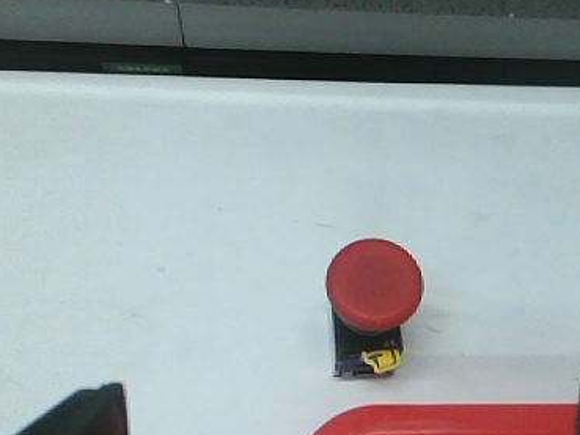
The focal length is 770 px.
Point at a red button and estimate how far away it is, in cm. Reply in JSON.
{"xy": [374, 278], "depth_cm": 29.9}
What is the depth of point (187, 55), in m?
0.422
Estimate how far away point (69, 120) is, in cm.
40.3
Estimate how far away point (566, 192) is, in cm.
41.1
